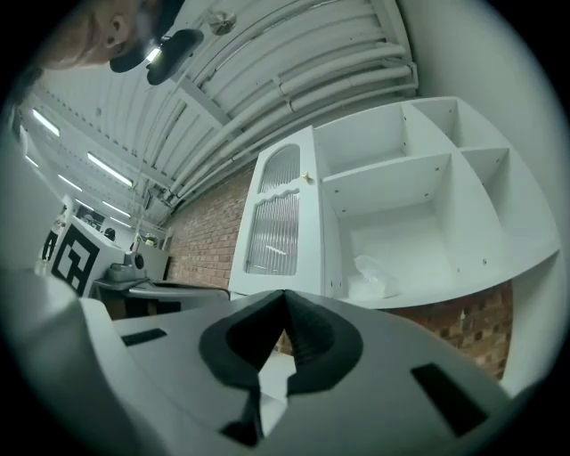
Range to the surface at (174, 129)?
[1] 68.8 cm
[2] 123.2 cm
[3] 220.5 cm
2
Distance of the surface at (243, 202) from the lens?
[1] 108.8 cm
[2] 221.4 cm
1
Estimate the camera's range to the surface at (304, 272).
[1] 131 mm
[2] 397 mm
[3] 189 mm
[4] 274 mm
4
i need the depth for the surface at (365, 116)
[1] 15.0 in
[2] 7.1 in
1
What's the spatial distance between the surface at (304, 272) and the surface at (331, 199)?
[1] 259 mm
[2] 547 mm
1
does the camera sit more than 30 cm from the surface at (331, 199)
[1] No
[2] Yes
2
